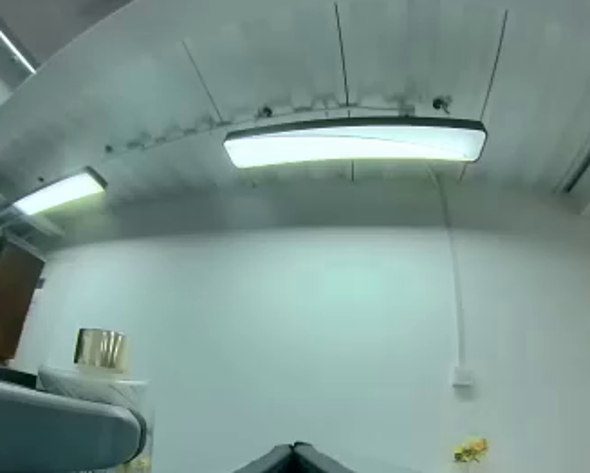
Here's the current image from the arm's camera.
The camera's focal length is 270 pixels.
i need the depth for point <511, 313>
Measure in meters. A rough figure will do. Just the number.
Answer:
1.2
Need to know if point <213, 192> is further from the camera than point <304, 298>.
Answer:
Yes
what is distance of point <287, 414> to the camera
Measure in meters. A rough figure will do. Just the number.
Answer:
1.1
